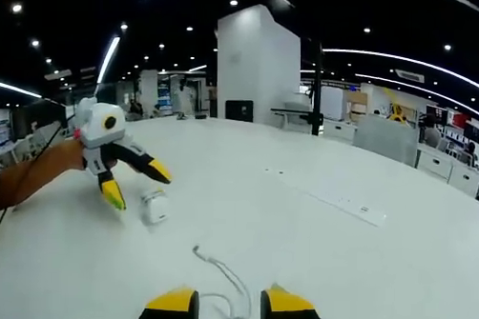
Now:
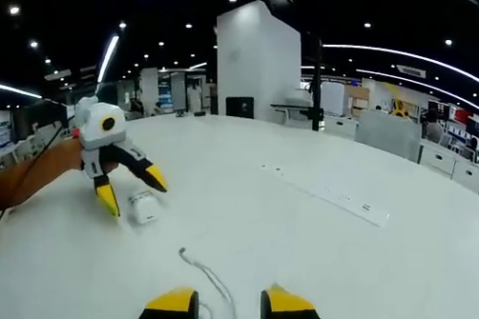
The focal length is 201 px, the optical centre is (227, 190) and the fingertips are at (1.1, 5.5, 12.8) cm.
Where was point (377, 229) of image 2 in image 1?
[375, 231]
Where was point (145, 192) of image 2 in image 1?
[157, 192]
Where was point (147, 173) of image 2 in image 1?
[150, 168]
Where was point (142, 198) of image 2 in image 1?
[155, 198]
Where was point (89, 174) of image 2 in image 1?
[93, 171]
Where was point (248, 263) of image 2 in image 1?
[258, 259]
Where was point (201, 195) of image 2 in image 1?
[208, 195]
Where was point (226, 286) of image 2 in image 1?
[240, 279]
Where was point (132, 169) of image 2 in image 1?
[134, 164]
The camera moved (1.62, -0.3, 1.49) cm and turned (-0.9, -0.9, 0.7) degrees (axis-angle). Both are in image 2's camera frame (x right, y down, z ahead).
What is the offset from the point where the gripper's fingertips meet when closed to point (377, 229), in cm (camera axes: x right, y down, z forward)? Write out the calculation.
In image 1: (375, 231)
Lens distortion: too large to triangulate
Depth by eye: about 22.4 cm
Right of the camera: about 21.3 cm
Down from the camera: about 5.6 cm
Offset = (right, down, depth) - fingertips = (21.3, 5.6, 22.4) - (1.1, 5.5, 12.8) = (20.2, 0.1, 9.6) cm
Between the fingers? no
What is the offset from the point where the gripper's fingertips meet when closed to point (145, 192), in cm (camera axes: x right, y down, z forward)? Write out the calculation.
In image 1: (157, 192)
Lens distortion: too large to triangulate
Depth by eye: about 25.8 cm
Right of the camera: about -11.2 cm
Down from the camera: about 0.3 cm
Offset = (right, down, depth) - fingertips = (-11.2, 0.3, 25.8) - (1.1, 5.5, 12.8) = (-12.3, -5.2, 13.0) cm
Between the fingers? no
